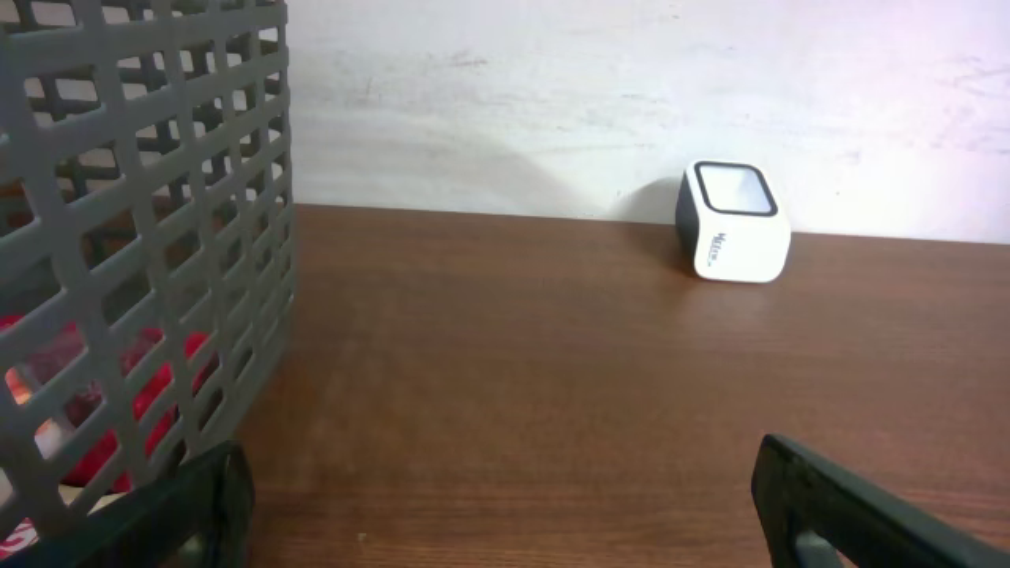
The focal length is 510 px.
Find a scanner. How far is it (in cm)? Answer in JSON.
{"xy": [734, 221], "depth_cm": 48.8}
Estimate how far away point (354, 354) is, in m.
0.381
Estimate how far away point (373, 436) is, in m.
0.316
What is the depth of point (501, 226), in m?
0.595
